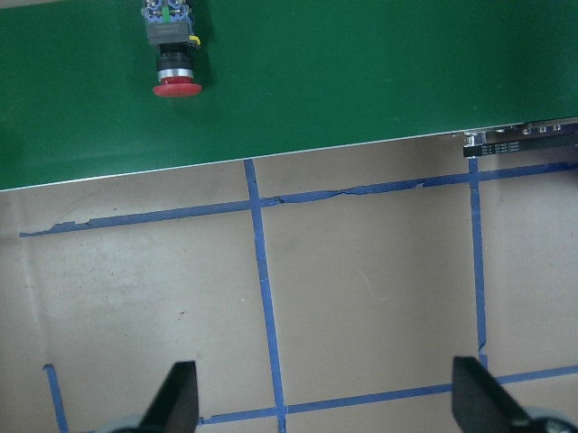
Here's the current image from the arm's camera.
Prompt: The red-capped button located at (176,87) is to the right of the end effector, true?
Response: no

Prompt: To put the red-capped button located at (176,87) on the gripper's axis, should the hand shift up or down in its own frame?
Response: up

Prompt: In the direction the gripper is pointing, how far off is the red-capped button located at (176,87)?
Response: 7.8 inches

